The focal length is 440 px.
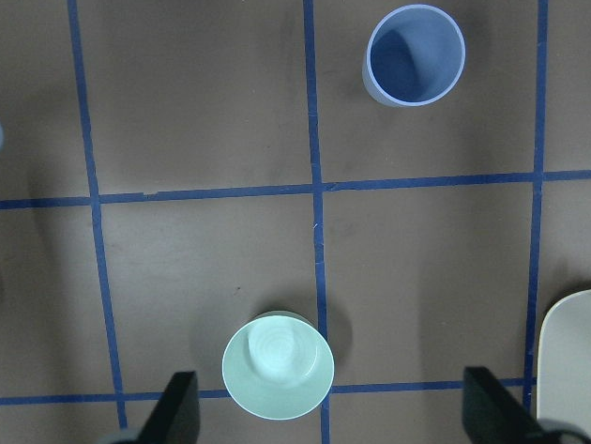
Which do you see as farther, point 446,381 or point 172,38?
point 446,381

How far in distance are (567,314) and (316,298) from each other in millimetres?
281

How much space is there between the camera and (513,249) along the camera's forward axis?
48.1 centimetres

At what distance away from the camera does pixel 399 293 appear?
493 millimetres

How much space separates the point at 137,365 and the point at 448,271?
377 mm

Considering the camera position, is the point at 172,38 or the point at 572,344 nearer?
the point at 172,38

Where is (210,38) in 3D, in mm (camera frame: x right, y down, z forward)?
(-87, -188, 447)

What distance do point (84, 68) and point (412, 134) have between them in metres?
0.35

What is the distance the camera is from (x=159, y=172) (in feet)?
1.55

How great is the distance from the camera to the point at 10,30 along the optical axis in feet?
1.48

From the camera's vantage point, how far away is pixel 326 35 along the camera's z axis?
44.5 cm

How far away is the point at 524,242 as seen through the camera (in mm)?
480

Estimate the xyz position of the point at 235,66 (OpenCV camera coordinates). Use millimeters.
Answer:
(-62, -161, 452)

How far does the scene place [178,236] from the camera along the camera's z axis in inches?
19.11

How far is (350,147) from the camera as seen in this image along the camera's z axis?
46.5 cm

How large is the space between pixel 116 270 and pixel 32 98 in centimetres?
20.5

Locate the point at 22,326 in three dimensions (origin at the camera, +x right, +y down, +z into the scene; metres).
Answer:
(-0.321, 0.122, 0.508)

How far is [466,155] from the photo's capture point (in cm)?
46.4

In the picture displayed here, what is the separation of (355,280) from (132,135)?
0.951ft

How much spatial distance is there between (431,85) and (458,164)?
0.10 m

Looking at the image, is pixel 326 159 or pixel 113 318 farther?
pixel 113 318
